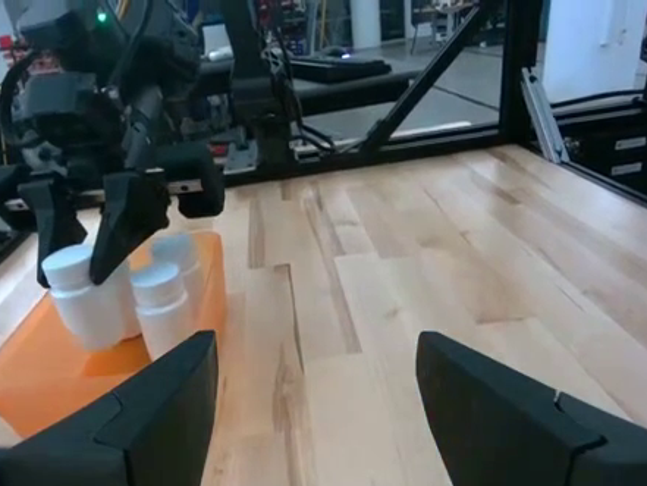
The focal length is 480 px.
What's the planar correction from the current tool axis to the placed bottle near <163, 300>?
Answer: 0.089 m to the left / 0.078 m down
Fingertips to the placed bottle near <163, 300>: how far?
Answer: 0.239 m
